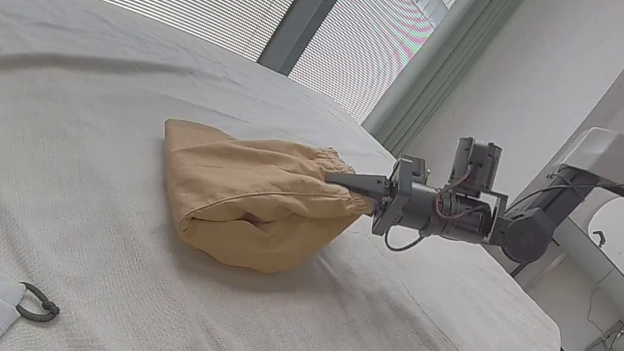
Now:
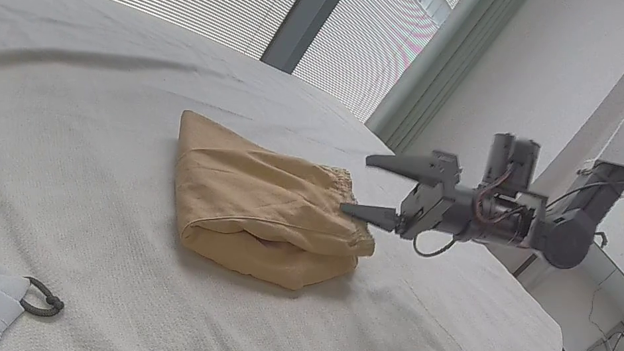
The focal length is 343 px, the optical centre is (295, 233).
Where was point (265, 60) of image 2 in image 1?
[262, 61]
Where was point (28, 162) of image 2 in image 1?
[24, 167]
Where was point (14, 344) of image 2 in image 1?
[10, 349]
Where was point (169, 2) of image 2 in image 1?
[165, 5]
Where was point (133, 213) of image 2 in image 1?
[129, 217]
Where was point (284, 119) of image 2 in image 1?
[281, 121]
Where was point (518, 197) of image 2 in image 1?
moved
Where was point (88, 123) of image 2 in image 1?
[84, 128]
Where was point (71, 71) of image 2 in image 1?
[67, 75]
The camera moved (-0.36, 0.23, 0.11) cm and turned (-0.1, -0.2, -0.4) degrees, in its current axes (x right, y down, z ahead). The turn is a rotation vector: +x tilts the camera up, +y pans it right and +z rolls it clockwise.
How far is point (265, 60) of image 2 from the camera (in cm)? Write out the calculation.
Same point in image 1: (262, 61)
Lens distortion: too large to triangulate
Depth by eye ≈ 146.5 cm
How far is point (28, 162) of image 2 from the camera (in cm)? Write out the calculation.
Same point in image 1: (24, 167)
Lens distortion: too large to triangulate
Depth by eye ≈ 25.4 cm
